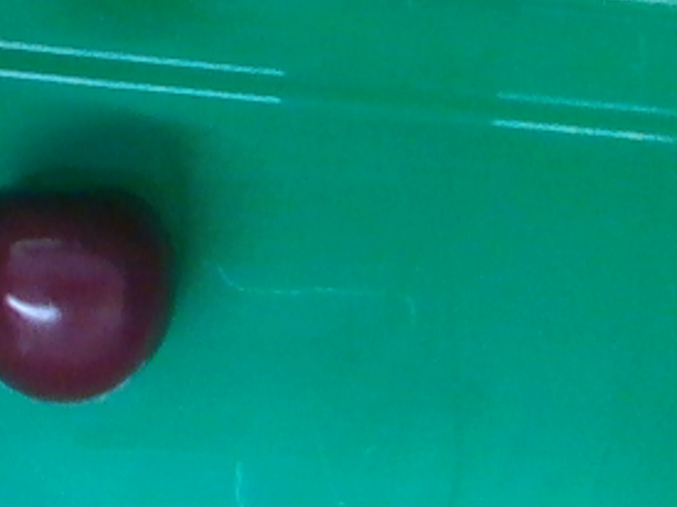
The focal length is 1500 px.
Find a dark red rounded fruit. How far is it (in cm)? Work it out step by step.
Pixel: (55, 276)
Edges: (57, 193), (57, 399)
Size in the image = 399 - 193 = 206 px
Physical size ≈ 4.8 cm
Distance from the camera = focal length × physical size / size in the image = 1500 × 4.8 / 206 = 35.0 cm
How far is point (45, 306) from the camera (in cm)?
33.7
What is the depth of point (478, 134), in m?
0.371
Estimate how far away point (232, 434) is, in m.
0.386
